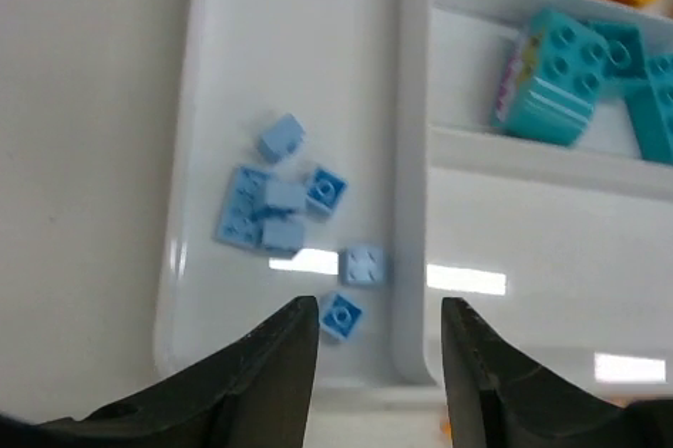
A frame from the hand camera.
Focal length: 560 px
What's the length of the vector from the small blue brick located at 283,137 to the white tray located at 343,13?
7.6 cm
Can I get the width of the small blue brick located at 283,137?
1.9 cm
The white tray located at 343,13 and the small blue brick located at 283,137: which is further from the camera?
The white tray
